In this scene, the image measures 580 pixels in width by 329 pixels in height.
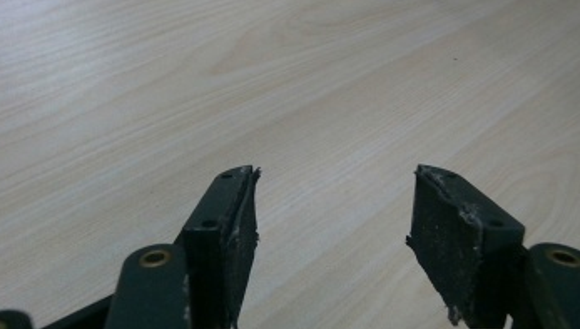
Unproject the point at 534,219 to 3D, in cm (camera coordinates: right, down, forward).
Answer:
(13.7, 3.1, 19.6)

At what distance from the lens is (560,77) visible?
28.1cm

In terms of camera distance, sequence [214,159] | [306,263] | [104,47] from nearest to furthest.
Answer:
[306,263], [214,159], [104,47]

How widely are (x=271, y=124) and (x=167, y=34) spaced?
0.098 meters

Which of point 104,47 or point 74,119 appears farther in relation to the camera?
point 104,47

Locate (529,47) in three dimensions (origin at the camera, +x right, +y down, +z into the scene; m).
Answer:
(0.204, -0.100, 0.299)

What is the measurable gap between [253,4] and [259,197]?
16.6cm

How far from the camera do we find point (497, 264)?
69mm

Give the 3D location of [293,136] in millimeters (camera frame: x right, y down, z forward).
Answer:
(2, -16, 205)

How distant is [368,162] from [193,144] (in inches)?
3.78

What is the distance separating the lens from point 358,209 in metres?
0.184

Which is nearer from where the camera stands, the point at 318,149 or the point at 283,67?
the point at 318,149

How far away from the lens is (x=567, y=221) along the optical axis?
0.653ft

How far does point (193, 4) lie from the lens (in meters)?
0.261

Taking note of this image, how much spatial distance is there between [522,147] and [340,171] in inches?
5.05

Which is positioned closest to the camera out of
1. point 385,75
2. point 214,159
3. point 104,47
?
point 214,159

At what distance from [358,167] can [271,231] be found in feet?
0.203

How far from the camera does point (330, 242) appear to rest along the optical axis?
0.171 meters

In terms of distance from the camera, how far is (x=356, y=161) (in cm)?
20.2

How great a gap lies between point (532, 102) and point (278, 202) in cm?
20.9

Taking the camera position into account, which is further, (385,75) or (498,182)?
(385,75)

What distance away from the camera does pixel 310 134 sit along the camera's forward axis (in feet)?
0.680

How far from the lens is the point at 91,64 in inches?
8.42
